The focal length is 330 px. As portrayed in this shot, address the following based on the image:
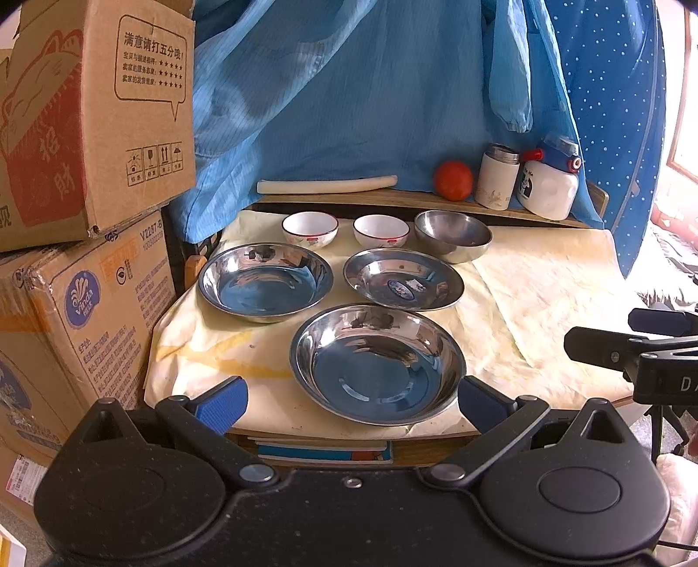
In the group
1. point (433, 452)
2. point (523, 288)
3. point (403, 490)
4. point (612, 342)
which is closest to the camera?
point (403, 490)

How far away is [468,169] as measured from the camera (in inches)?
20.25

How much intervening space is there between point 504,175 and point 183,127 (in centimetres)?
48.8

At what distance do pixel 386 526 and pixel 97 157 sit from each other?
244 mm

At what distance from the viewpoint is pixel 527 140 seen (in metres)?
0.493

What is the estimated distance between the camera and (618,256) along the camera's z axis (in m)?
0.641

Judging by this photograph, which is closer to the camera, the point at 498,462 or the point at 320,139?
the point at 498,462

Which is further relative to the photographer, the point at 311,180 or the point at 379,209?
the point at 379,209

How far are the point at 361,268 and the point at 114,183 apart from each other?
0.331 meters

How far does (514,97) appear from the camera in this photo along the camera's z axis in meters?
0.378

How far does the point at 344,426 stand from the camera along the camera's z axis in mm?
268

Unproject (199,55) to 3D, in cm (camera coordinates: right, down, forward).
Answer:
(-16.6, -26.5, 24.9)

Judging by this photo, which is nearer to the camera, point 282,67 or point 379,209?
point 282,67

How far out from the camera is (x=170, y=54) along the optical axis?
199mm

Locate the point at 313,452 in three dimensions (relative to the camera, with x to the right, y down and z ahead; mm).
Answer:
(-35, 134, 266)

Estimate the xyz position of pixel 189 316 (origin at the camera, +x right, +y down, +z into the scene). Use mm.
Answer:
(-177, 17, 323)

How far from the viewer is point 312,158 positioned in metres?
0.531

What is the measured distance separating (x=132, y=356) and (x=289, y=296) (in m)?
0.205

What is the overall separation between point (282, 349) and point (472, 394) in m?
0.252

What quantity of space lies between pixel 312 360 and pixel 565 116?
59.4cm

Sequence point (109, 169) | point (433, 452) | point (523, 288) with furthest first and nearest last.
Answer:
point (523, 288) → point (433, 452) → point (109, 169)

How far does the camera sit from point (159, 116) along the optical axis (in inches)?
8.39

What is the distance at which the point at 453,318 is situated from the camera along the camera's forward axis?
399mm
